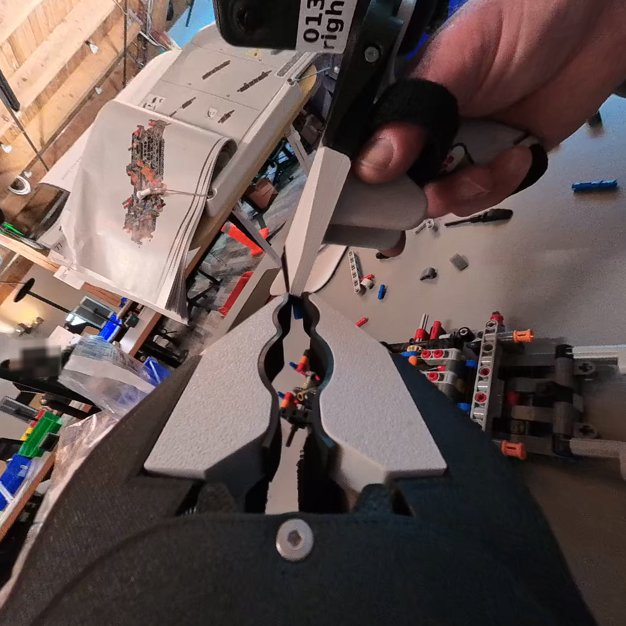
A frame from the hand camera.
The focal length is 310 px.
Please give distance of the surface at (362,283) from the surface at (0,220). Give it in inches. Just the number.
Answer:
268.1
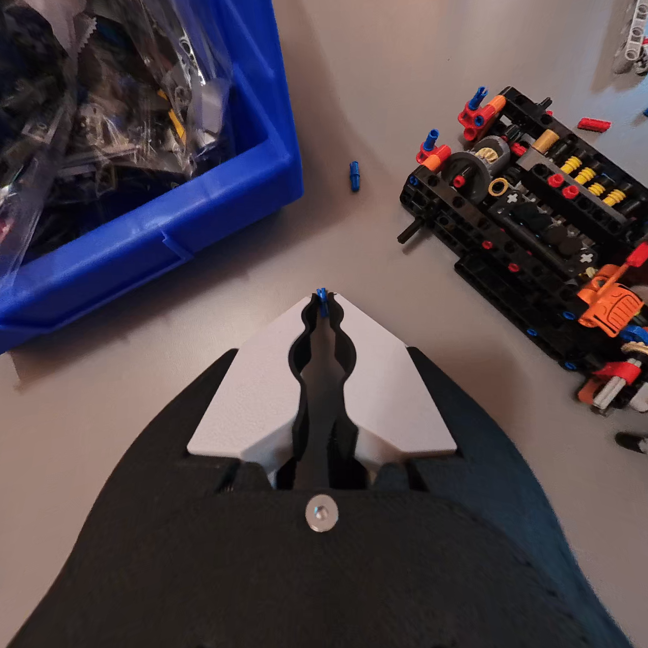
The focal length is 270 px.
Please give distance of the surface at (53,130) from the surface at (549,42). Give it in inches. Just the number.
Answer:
10.9
